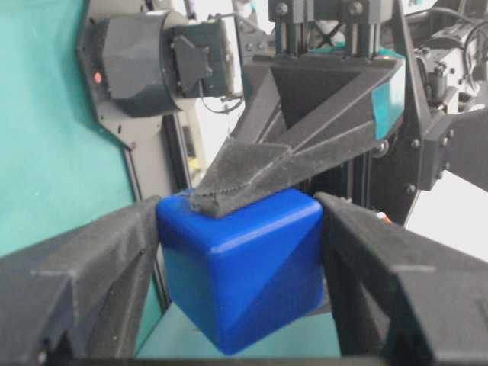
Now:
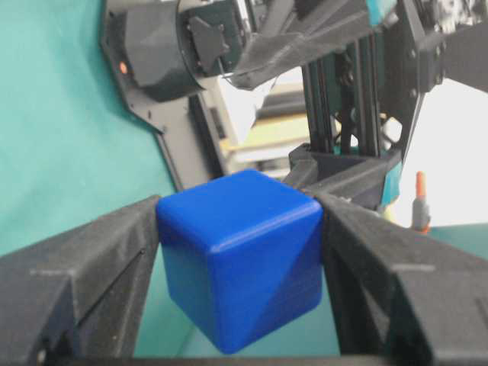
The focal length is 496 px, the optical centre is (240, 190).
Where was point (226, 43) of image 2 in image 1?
[209, 66]
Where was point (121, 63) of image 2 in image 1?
[96, 73]
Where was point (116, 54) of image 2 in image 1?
[92, 62]
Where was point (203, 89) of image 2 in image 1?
[180, 110]
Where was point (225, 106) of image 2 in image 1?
[198, 126]
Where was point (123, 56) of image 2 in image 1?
[99, 66]
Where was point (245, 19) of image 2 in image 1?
[232, 45]
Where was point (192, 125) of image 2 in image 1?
[162, 143]
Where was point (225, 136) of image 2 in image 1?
[194, 155]
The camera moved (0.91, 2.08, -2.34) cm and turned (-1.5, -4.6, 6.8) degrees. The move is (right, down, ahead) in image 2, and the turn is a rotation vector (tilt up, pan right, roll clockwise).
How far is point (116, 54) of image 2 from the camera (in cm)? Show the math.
Match in image 1: (92, 62)
Lens distortion: small
Corrected for the turn = (92, 62) rotated by (1.5, 4.6, -6.8) degrees = (119, 67)
Disparity in y = 67 − 54 = 13 px
Pixels from centre = 67 − 190 = -123 px
Depth = (focal length × move down − pixels from centre × move ahead) ÷ disparity = (496 × 2.08 − (-123) × (-2.34)) ÷ 13 = (1031.68 − 287.82) ÷ 13 = 743.86 ÷ 13 = 57.2 cm
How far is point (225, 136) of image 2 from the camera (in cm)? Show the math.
Match in image 1: (194, 155)
Lens distortion: small
Corrected for the turn = (194, 155) rotated by (1.5, 4.6, -6.8) degrees = (229, 145)
Disparity in y = 145 − 136 = 9 px, too small to triangulate
Depth by eye ≈ 98.5 cm
